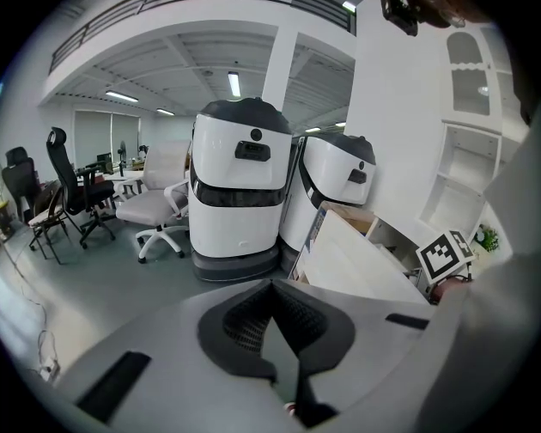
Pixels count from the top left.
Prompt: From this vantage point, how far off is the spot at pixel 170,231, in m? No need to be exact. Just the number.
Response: 1.00

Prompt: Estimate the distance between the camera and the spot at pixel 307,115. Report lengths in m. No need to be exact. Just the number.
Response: 3.66

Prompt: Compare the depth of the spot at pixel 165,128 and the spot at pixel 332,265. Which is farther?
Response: spot at pixel 165,128

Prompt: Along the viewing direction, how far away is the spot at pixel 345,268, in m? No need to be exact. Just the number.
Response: 0.24

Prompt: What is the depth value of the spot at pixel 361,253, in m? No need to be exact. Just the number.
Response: 0.21

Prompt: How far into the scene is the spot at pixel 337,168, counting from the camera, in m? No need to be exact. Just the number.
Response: 0.67

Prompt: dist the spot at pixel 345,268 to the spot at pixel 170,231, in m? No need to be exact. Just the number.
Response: 1.31

